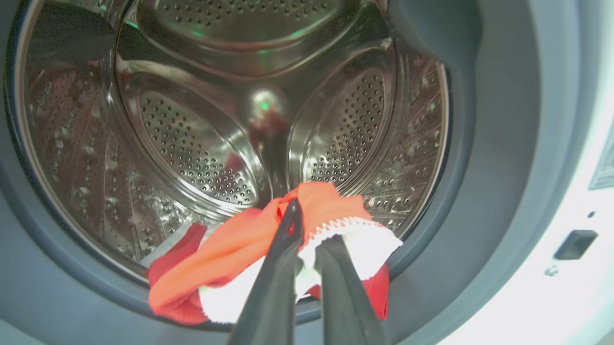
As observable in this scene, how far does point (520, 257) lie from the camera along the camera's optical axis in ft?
0.36

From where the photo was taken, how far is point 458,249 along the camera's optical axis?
0.14m

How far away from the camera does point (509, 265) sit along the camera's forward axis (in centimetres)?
11.3

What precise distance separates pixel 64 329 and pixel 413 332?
0.23 meters

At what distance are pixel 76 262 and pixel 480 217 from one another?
0.28 meters

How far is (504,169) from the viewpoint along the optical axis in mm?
108

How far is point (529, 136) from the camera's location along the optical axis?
8.9cm

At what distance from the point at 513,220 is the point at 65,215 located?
306 millimetres

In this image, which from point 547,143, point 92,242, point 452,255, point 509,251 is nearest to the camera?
point 547,143

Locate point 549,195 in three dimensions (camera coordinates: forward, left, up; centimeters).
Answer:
(9.2, -10.0, -1.2)

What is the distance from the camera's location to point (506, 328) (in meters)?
0.14

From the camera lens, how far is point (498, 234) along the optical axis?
11.4 cm

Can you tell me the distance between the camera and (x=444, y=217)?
0.15m

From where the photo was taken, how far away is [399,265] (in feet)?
0.63

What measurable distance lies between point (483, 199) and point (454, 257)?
4.3 cm

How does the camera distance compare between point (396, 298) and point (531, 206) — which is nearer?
point (531, 206)

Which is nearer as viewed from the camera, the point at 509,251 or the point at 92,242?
the point at 509,251

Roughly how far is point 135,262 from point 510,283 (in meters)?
0.29

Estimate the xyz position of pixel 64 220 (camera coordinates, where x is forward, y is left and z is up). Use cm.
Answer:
(18.3, 19.7, -4.4)

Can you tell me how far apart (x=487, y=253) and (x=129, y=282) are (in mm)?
267

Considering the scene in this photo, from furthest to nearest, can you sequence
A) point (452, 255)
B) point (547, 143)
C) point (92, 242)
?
point (92, 242) → point (452, 255) → point (547, 143)

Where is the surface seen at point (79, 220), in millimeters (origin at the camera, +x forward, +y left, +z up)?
(201, 200, -47)
